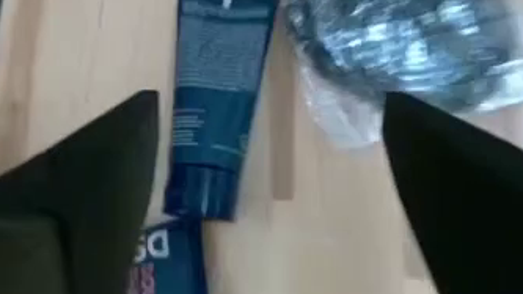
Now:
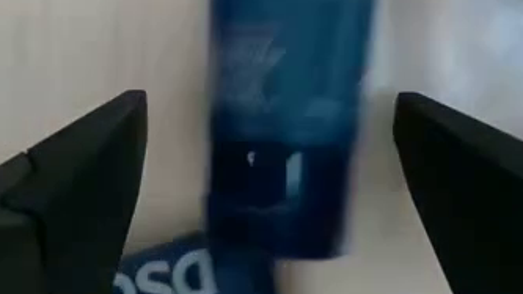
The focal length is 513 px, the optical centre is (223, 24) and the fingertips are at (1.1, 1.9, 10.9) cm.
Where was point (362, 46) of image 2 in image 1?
[247, 119]
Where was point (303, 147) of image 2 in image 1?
[212, 166]
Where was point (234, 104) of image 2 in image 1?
[180, 146]
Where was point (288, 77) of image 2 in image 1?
[207, 133]
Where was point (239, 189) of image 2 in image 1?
[182, 185]
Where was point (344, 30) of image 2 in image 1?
[238, 110]
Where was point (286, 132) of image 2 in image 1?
[205, 159]
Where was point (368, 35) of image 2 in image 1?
[252, 114]
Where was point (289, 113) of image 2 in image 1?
[207, 151]
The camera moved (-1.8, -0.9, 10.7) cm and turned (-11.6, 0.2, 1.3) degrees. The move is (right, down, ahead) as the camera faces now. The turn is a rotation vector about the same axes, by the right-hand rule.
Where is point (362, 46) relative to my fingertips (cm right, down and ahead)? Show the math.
Same point in image 1: (247, 119)
Lens distortion: small
Without the rotation = (247, 119) rotated by (11.6, -0.2, -1.3) degrees = (246, 14)
Disparity in x = 246 - 362 = -116 px
Pixels from centre = 246 - 223 = 23 px
Depth = (focal length * move right - pixels from centre * move ahead) / disparity = (513 * (-1.8) - 23 * 10.7) / (-116) = (-923.4 - 246.1) / (-116) = -1169.5 / (-116) = 10.1 cm
Right of the camera = (x - centre x) * depth / focal length = (362 - 223) * 10.1 / 513 = 2.7 cm
Down from the camera = (y - centre y) * depth / focal length = (46 - 24) * 10.1 / 513 = 0.4 cm
Offset = (right, down, depth) - fingertips = (2.7, 0.4, 10.1) - (1.1, 1.9, 10.9) = (1.6, -1.5, -0.8) cm
Is that point where the fingertips would close? maybe
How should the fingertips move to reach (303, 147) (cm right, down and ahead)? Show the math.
Same point in image 1: (212, 166)
Lens distortion: small
Without the rotation = (212, 166) rotated by (11.6, -0.2, -1.3) degrees = (213, 59)
Disparity in x = 213 - 303 = -90 px
Pixels from centre = 213 - 223 = -10 px
Depth = (focal length * move right - pixels from centre * move ahead) / disparity = (513 * (-1.8) - (-10) * 10.7) / (-90) = (-923.4 - (-107)) / (-90) = -816.4 / (-90) = 9.1 cm
Right of the camera = (x - centre x) * depth / focal length = (303 - 223) * 9.1 / 513 = 1.4 cm
Down from the camera = (y - centre y) * depth / focal length = (147 - 24) * 9.1 / 513 = 2.2 cm
Offset = (right, down, depth) - fingertips = (1.4, 2.2, 9.1) - (1.1, 1.9, 10.9) = (0.3, 0.3, -1.8) cm
Is that point where the fingertips would close? yes
